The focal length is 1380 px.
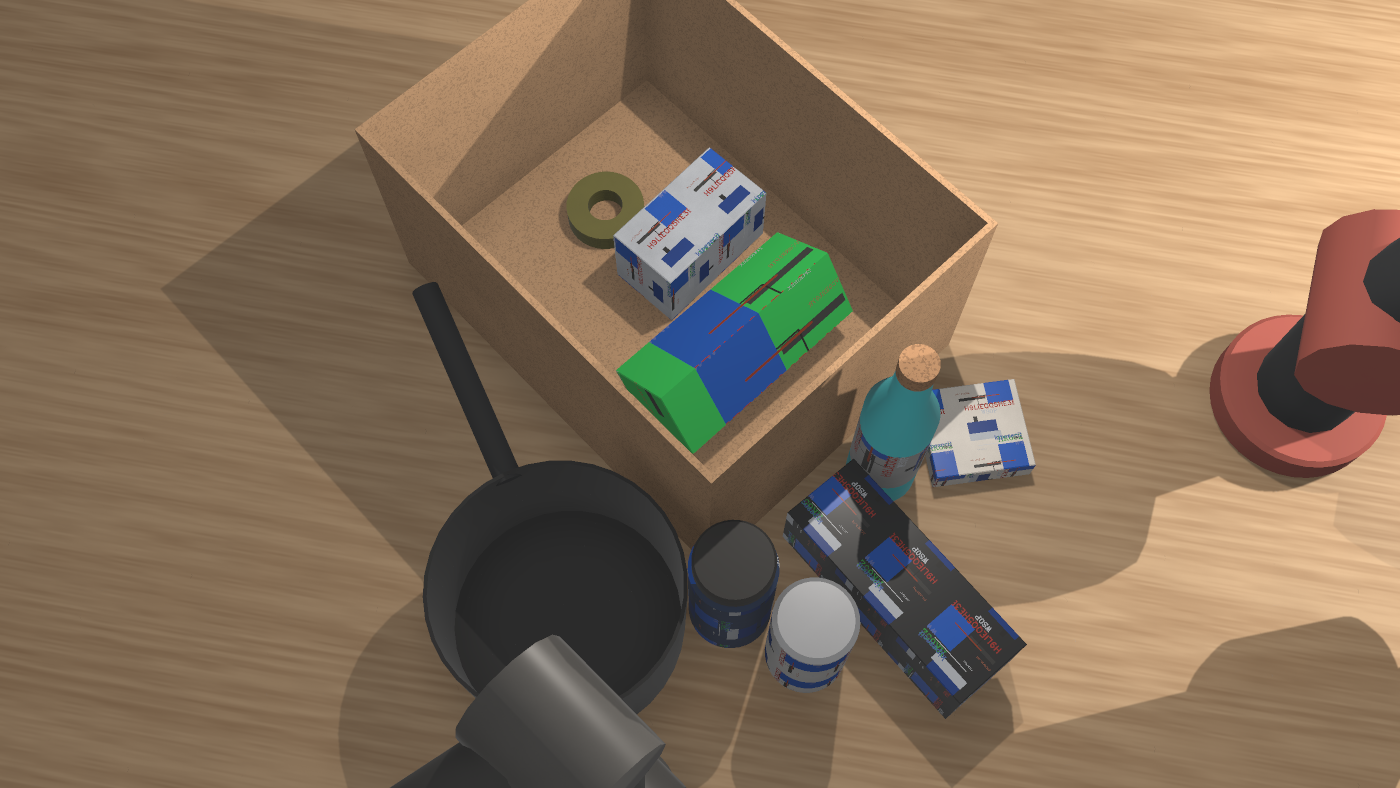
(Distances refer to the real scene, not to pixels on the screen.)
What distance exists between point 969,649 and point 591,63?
0.61 m

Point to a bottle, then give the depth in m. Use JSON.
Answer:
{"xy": [899, 422], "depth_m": 1.040}

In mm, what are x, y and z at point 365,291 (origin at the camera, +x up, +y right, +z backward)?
(94, -306, -1265)

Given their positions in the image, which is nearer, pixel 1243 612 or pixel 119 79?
pixel 1243 612

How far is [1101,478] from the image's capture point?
47.14 inches

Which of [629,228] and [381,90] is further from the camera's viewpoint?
[381,90]

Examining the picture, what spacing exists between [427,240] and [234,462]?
10.42 inches

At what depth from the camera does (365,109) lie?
52.75 inches

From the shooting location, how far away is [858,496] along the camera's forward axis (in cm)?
111.8

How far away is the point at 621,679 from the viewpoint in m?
1.13

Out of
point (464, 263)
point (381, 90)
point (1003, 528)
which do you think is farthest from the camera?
point (381, 90)

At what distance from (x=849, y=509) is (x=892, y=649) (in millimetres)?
118

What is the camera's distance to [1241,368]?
3.934ft

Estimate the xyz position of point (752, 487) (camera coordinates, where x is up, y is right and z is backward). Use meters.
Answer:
(-0.072, 0.041, -1.069)

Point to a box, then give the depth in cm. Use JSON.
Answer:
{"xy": [737, 339], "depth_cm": 114.5}

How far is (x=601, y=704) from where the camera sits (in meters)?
0.69

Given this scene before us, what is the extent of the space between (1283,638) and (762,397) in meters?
0.48

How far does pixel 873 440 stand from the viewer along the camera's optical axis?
107.4 cm

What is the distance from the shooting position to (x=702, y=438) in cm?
116.1
